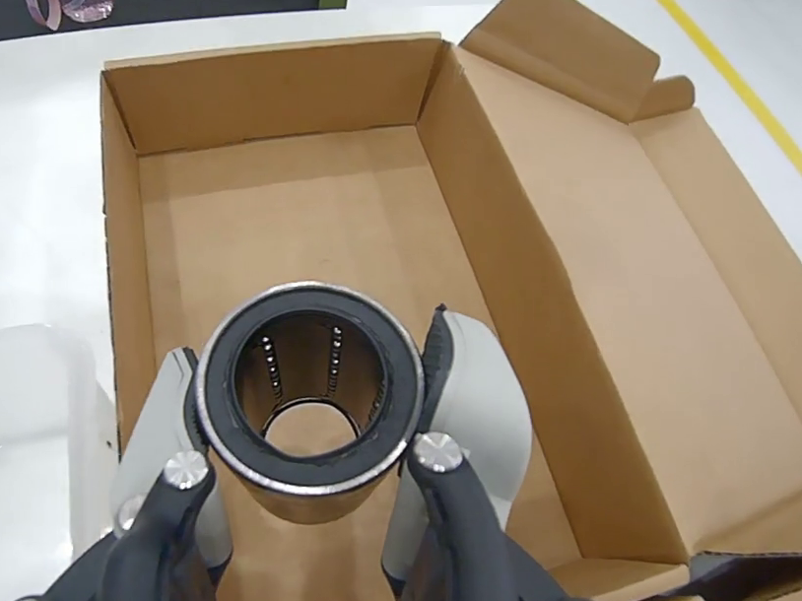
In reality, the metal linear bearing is 5.1 cm wide.
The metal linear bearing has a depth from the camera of 9.9 cm.
